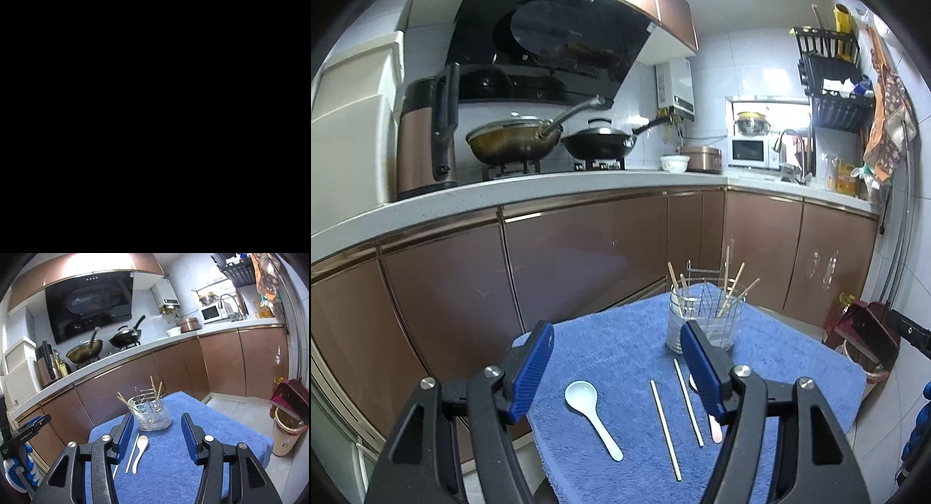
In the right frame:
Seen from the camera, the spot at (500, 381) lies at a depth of 2.8 inches.
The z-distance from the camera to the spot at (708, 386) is 3.0 inches.
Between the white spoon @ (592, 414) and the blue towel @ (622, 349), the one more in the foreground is the white spoon.
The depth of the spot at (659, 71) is 51.6 inches.
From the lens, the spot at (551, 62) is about 26.2 inches away.
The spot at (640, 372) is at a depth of 16.0 inches.
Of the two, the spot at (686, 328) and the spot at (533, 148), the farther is the spot at (533, 148).
